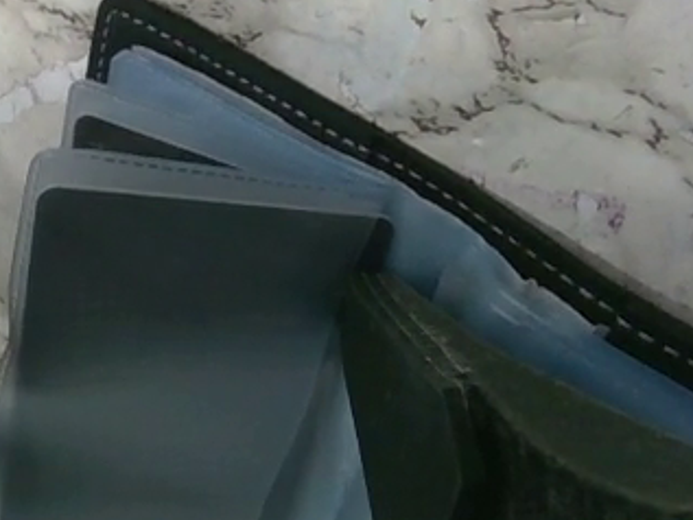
Is the spot at (219, 33) less than 32 cm out from the lens? Return a boolean.
true

Is the spot at (337, 518) less than 8 cm out from the lens? Return a boolean.
false

Is the spot at (287, 464) less than 8 cm out from the lens? Return a boolean.
false

Is the spot at (377, 278) less than 6 cm out from the lens? Return a boolean.
false

Is the spot at (151, 66) less than 22 cm out from the lens? Return a boolean.
true

Is the spot at (571, 464) less than 3 cm out from the lens? Return a boolean.
false

Camera distance of the spot at (442, 239) (cm)? Tell me briefly.
Depth: 14.1 cm.

What's the straight distance from the spot at (219, 33) over to the spot at (571, 464) (cm)? Tell me briefly.
Around 10.2 cm, point to point.

